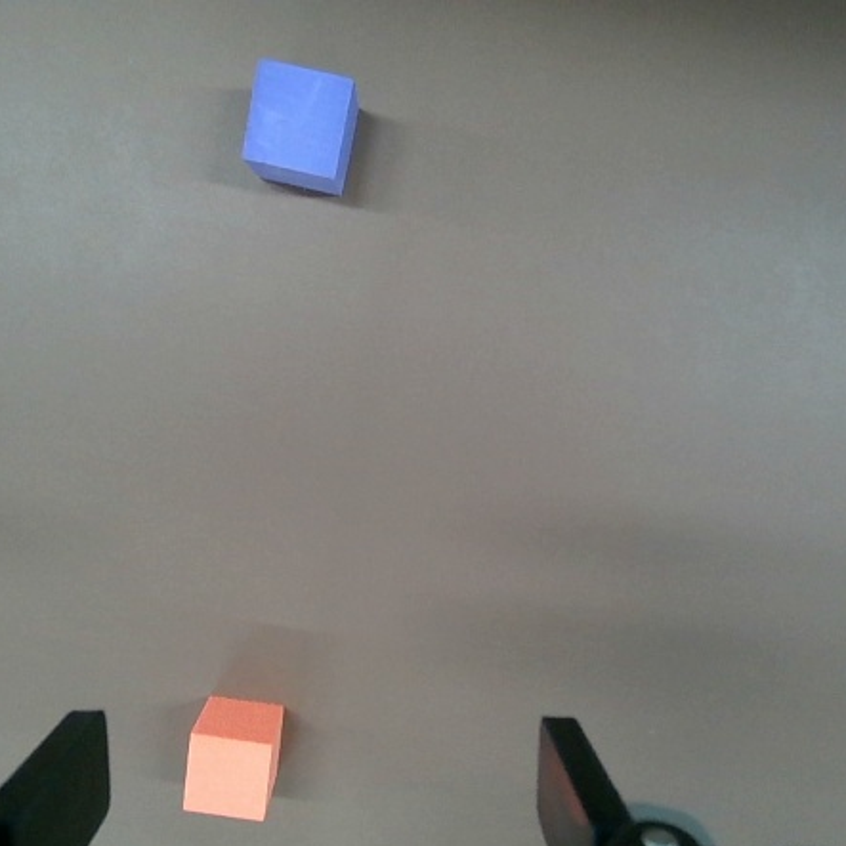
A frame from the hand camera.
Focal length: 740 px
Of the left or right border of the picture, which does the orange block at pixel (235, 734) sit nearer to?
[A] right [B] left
[B]
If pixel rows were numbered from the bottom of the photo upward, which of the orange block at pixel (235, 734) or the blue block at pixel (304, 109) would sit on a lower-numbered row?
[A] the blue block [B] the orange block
[B]
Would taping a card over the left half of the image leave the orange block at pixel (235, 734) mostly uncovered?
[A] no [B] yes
[A]
